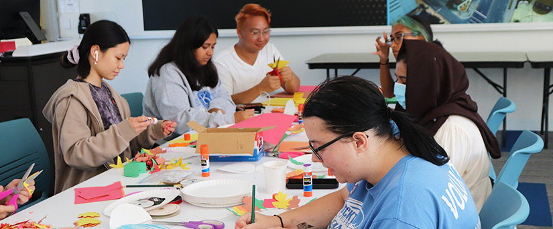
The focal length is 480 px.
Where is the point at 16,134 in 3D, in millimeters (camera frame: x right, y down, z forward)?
(-1155, 89, 2123)

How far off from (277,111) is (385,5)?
2564 mm

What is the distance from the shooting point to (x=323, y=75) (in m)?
5.30

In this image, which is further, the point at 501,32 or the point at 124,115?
the point at 501,32

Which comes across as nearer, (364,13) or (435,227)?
(435,227)

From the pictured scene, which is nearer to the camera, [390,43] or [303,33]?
[390,43]

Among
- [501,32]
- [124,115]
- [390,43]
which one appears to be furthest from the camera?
[501,32]

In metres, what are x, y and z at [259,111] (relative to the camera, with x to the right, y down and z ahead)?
(-0.11, -0.02, 2.91)

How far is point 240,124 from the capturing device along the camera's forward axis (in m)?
2.41

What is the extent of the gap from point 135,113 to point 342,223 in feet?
7.37

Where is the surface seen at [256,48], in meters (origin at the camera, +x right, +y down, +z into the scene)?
(-0.15, -0.48, 3.48)

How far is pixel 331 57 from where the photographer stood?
486cm

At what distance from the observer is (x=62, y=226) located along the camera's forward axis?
1.34 m

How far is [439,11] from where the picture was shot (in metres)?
4.76

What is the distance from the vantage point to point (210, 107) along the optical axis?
2868 mm

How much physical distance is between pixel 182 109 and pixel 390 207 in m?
1.86

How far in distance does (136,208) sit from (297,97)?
79.7 inches

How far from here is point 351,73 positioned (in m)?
5.37

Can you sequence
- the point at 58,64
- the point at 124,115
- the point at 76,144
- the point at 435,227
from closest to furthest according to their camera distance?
the point at 435,227
the point at 76,144
the point at 124,115
the point at 58,64

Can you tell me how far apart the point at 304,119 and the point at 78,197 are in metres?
0.88

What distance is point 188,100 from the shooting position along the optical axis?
271 centimetres

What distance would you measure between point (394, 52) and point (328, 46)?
2.02m

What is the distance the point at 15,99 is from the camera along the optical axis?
369cm
